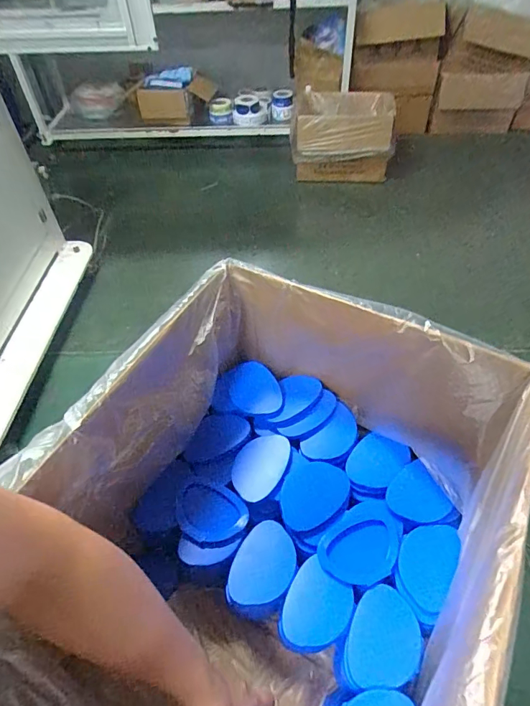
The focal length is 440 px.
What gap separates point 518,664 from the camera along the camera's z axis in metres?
1.119

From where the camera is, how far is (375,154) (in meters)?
2.109

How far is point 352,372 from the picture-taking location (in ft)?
1.910

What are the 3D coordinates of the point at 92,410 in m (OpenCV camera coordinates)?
(-0.164, 0.055, 0.416)

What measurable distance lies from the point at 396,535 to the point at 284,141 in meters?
2.519

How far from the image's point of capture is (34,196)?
1.736 metres

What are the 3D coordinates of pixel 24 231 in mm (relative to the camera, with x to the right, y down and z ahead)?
(-928, -470, 1695)

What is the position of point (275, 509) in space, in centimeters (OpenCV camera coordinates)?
(1.3, 19.3, 54.1)

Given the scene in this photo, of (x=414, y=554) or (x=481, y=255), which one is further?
(x=481, y=255)

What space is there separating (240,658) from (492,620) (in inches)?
13.35

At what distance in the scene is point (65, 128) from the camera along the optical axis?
2178mm

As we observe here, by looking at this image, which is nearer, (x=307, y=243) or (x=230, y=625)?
(x=230, y=625)

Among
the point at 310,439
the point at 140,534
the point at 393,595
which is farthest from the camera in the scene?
the point at 310,439

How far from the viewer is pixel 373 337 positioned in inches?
20.12

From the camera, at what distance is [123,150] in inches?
98.37

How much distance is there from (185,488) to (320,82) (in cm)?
243.9

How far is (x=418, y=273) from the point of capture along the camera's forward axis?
90.26 inches

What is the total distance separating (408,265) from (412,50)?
955mm

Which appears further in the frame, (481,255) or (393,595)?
(481,255)

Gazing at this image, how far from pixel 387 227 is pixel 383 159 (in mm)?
339

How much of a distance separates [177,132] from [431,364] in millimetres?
2282

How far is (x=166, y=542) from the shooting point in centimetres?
53.3

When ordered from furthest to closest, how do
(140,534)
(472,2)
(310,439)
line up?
1. (472,2)
2. (310,439)
3. (140,534)
